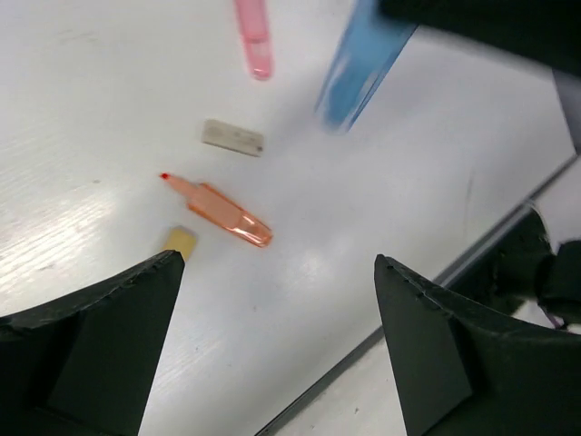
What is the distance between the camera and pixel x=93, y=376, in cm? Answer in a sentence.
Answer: Pixel x=93, y=376 is at a depth of 8.6 cm.
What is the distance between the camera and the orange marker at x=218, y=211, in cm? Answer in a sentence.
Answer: The orange marker at x=218, y=211 is at a depth of 31.7 cm.
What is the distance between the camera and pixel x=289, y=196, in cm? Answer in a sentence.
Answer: Pixel x=289, y=196 is at a depth of 35.7 cm.
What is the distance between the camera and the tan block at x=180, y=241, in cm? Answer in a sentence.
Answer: The tan block at x=180, y=241 is at a depth of 30.5 cm.
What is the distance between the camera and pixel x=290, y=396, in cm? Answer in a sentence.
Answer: Pixel x=290, y=396 is at a depth of 36.5 cm.
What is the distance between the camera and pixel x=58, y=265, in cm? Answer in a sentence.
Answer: Pixel x=58, y=265 is at a depth of 27.9 cm.
